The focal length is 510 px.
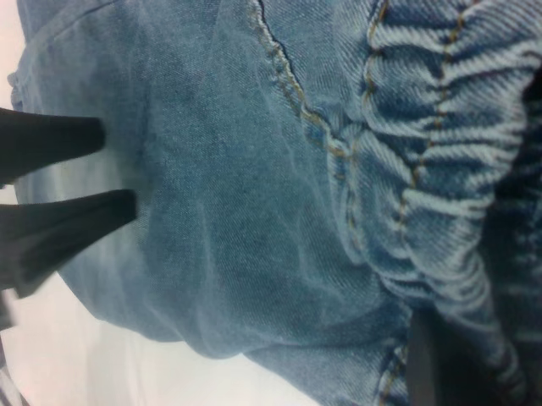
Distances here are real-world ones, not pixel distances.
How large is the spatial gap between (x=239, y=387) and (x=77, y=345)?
0.965ft

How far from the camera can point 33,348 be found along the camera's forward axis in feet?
2.26

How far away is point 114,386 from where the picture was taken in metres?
0.47

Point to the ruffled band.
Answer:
[432, 152]

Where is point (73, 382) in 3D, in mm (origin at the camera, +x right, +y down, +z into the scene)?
(-213, 193, 572)

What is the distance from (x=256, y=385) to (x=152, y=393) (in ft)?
0.50

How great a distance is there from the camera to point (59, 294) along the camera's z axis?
54.0cm

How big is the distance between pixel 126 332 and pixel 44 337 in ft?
0.89

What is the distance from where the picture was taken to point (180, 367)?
1.150 ft

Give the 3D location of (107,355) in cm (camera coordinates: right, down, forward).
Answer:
(-14.2, 13.2, 46.3)

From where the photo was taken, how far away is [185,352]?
0.34 metres

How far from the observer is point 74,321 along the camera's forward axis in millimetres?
519

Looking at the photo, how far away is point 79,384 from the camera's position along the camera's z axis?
0.56m

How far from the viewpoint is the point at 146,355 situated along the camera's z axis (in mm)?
392

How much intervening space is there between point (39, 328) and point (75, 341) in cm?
13.8
